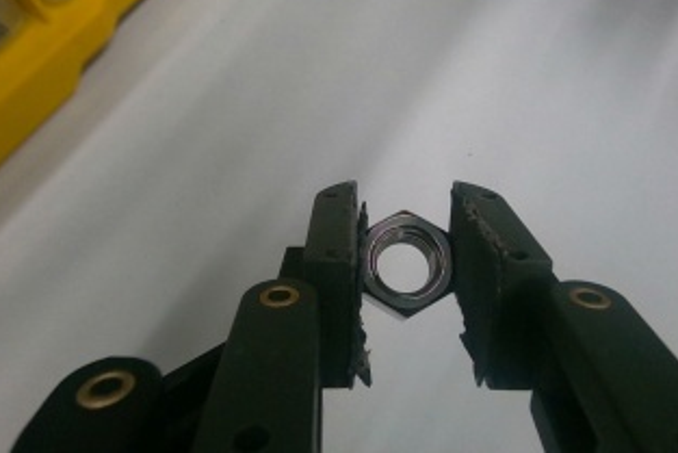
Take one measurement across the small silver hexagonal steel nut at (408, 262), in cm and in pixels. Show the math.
Real size ≈ 1.9 cm
Edge pixels: (408, 213), (408, 315)
Apparent size = 315 - 213 = 102 px
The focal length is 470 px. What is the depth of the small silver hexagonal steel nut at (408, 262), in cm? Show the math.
Depth = focal length × real size / apparent size = 470 × 1.9 / 102 = 8.8 cm
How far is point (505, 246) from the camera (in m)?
0.079
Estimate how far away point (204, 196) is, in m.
0.181
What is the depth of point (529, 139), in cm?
20.8
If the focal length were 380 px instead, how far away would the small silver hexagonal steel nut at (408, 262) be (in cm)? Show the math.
Depth = focal length × real size / apparent size = 380 × 1.9 / 102 = 7.1 cm
